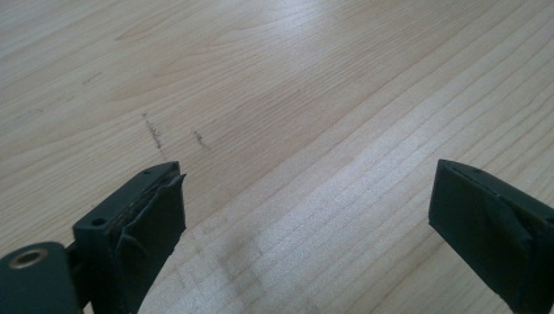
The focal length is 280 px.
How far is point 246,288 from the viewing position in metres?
0.119

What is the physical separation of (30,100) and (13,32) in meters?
0.087

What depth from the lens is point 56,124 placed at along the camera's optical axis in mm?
175

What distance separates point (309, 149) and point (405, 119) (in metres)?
0.053

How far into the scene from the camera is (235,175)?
14.5cm

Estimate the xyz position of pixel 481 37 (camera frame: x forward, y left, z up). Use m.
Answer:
(0.168, -0.122, 0.072)

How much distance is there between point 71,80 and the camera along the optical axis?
192 mm

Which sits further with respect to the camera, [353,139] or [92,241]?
[353,139]

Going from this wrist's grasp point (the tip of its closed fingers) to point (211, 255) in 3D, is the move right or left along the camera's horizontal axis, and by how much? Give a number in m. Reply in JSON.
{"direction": "left", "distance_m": 0.039}

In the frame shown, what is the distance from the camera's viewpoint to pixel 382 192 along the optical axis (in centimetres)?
13.1

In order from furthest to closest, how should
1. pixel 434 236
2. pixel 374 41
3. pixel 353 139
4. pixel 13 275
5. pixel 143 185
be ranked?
pixel 374 41, pixel 353 139, pixel 434 236, pixel 143 185, pixel 13 275

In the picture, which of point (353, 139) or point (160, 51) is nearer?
point (353, 139)

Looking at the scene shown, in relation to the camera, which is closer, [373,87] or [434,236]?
[434,236]

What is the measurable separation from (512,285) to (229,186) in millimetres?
111

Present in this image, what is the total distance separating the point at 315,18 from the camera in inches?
7.57

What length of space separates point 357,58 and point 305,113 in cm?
5.1

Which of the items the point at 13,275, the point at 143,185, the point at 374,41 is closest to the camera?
the point at 13,275

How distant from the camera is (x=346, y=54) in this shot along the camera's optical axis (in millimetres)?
174

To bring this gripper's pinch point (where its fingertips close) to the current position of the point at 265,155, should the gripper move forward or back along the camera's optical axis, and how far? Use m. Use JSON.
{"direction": "forward", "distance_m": 0.035}

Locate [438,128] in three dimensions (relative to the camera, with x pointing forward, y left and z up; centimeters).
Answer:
(14.3, -8.2, 1.4)

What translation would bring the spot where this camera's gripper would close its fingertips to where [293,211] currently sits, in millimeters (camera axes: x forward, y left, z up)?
(19, 2, -18)

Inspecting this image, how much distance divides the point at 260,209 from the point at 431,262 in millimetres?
76

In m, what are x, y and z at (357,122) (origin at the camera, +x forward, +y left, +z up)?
(0.151, -0.043, 0.019)

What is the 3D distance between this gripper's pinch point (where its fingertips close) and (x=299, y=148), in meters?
0.036

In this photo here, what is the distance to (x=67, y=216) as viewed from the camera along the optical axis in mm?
145

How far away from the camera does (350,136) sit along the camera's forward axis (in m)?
0.147

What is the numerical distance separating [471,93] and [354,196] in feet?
0.288
